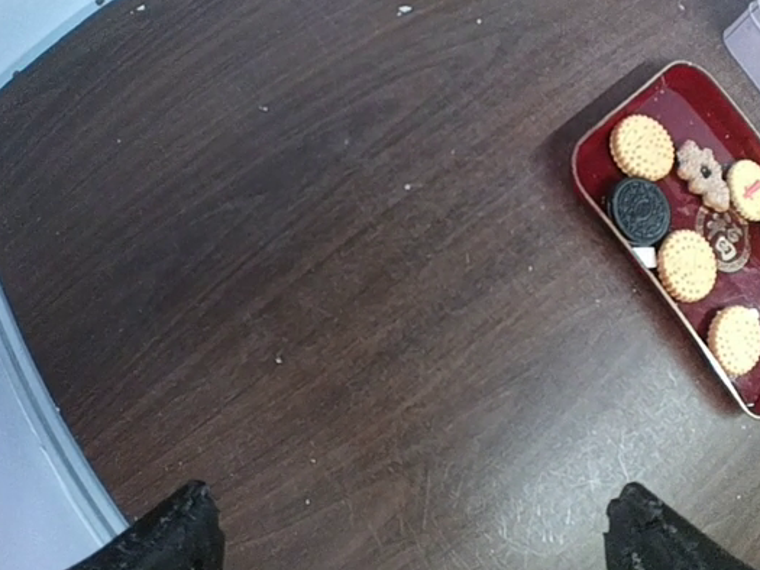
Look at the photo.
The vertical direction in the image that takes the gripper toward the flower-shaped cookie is up.
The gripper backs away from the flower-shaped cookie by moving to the left.
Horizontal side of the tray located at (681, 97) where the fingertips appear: left
